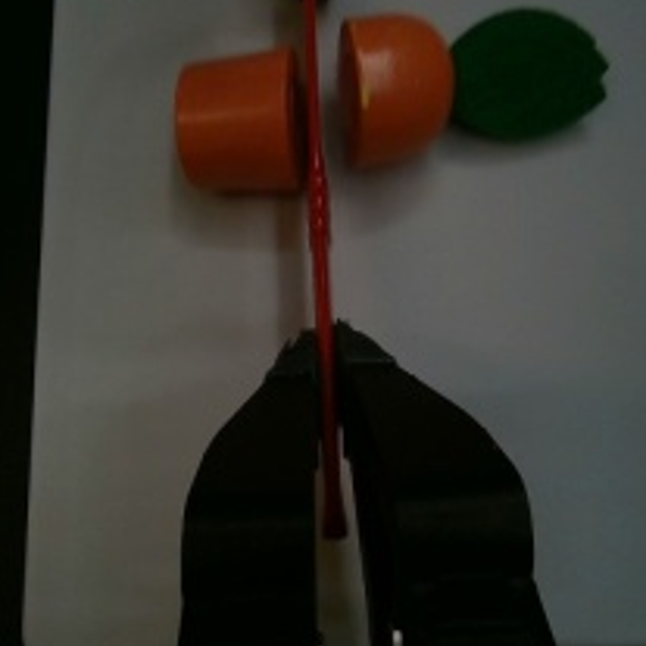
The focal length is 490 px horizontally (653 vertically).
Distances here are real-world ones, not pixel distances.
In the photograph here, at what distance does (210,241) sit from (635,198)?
0.14 meters

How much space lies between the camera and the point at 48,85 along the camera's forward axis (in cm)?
17.8

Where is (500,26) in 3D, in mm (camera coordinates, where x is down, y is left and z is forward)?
(-74, -59, 162)

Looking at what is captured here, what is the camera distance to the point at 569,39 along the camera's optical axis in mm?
161

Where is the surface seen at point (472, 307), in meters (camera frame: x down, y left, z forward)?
(-0.004, -0.048, 0.159)

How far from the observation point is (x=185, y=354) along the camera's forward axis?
160 mm

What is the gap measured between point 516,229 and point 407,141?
4.4cm

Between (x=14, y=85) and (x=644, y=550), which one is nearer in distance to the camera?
(x=644, y=550)

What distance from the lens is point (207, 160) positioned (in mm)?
145

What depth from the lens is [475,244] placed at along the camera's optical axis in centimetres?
16.1

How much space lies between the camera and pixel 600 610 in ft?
0.48

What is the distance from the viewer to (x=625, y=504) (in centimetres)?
15.1

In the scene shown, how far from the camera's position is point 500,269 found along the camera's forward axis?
0.16 metres

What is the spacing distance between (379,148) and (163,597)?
122 mm

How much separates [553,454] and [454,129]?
0.09 m

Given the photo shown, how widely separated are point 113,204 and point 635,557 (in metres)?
0.19

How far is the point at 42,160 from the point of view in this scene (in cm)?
17.4

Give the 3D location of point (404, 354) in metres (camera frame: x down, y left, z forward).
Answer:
(0.007, -0.026, 0.158)

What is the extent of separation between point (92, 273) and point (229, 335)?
0.170ft
